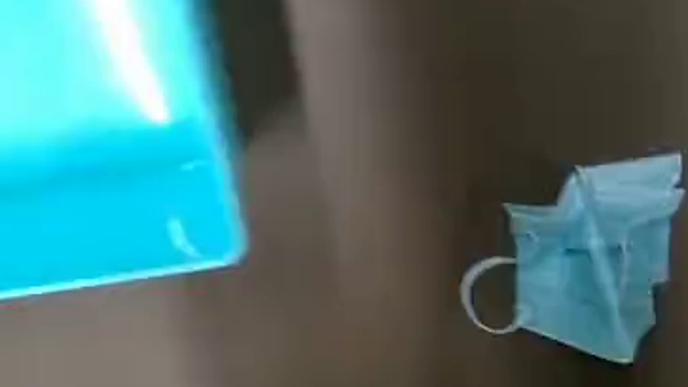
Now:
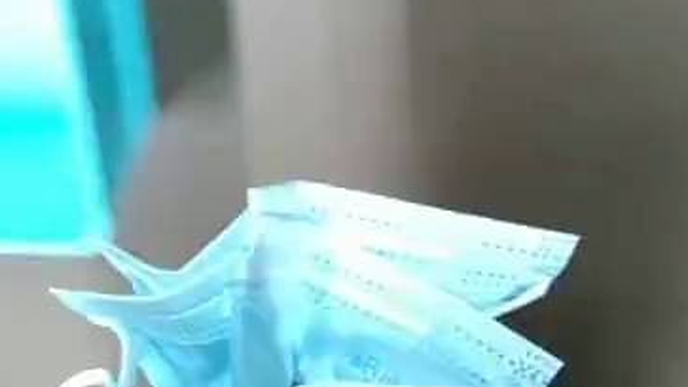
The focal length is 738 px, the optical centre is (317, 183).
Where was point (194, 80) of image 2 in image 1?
[269, 114]
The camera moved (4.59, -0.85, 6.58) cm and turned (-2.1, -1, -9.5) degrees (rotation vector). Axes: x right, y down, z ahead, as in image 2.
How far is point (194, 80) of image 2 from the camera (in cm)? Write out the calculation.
Same point in image 1: (269, 114)
Lens distortion: small
Without the rotation = (269, 114) rotated by (2.1, 1, 9.5) degrees = (296, 81)
Shift in x = 296 - 194 = 102 px
Pixels from centre = 296 - 317 = -21 px
Depth = (focal length · move right - pixels from centre · move ahead) / shift = (738 · 4.59 - (-21) · 6.58) / 102 = (3387.42 - (-138.18)) / 102 = 3525.6 / 102 = 34.6 cm
